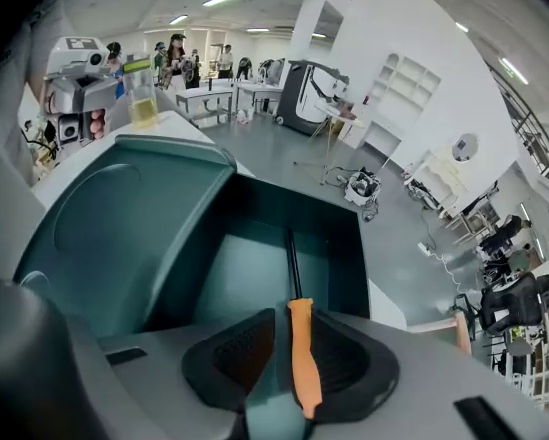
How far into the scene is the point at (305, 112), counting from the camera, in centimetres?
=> Approximately 191 centimetres
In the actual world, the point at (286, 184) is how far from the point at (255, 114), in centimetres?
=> Approximately 184 centimetres
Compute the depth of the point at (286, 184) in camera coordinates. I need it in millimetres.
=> Approximately 1402 millimetres
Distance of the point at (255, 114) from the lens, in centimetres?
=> Approximately 237 centimetres
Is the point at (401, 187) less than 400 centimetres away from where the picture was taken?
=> Yes
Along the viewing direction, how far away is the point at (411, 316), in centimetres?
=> Approximately 79 centimetres
